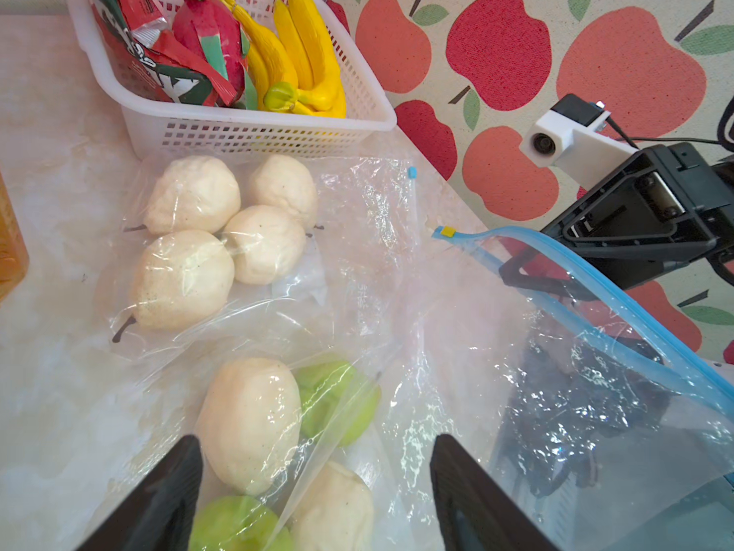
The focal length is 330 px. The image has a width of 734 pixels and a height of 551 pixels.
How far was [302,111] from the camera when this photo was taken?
1.243 feet

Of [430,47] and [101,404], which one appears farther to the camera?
[430,47]

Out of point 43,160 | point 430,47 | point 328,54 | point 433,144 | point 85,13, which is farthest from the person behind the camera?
point 433,144

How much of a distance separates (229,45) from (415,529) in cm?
51.4

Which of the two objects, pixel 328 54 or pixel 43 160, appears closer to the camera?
pixel 43 160

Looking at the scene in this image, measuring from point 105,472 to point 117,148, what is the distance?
0.283 m

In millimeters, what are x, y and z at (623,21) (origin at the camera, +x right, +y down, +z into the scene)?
(363, -343, 525)

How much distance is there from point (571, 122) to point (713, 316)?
0.590m

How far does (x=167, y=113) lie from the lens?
0.242 m

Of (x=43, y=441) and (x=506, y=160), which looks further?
(x=506, y=160)

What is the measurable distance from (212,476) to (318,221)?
0.287 meters

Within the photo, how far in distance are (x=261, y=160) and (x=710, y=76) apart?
2.012ft

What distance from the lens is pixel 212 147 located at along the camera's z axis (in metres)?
0.316

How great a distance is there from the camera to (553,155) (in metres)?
0.279

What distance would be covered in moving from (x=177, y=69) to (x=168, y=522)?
291 mm

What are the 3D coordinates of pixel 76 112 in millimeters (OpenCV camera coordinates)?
(-302, -159, 301)

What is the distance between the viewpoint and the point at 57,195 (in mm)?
259

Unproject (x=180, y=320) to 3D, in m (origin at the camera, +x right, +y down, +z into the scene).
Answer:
(-0.138, 0.031, 0.231)

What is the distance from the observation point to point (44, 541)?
7.17 inches

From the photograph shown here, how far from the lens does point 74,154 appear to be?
0.925ft

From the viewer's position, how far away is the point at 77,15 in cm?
22.7

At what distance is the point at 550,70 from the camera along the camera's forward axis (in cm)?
58.9

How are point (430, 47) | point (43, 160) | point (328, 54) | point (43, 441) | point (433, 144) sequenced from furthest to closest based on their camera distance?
point (433, 144) > point (430, 47) > point (328, 54) > point (43, 160) > point (43, 441)
